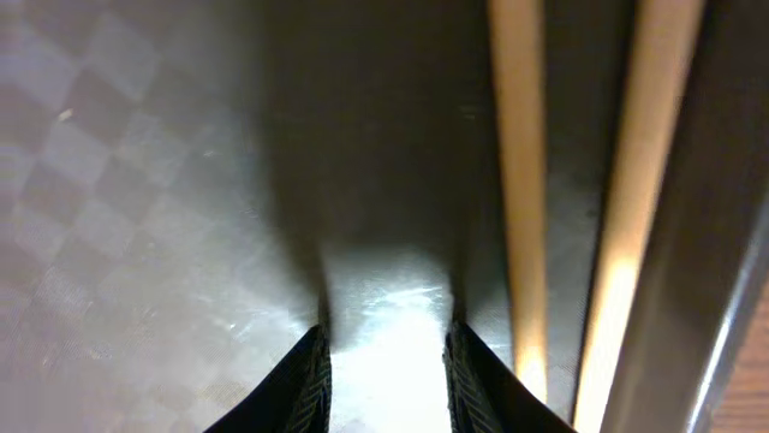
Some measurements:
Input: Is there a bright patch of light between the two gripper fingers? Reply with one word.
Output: Yes
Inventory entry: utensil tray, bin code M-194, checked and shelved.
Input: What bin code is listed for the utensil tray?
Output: M-194
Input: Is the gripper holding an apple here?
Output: No, there's no apple.
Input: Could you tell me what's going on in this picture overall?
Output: Two black, ridged gripper fingers reach in from the bottom edge over a dark, slightly shiny surface with a faint checkered pattern on the left. Two slim, light-brown sticks that look wooden lie toward the right, next to a dark raised edge. A bright glare shows between the fingers, and a bit of reddish-brown surface is visible in the lower right corner.
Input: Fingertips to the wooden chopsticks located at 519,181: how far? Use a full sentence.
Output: The gap between the jaw tips and the wooden chopsticks located at 519,181 is about 2.1 in.
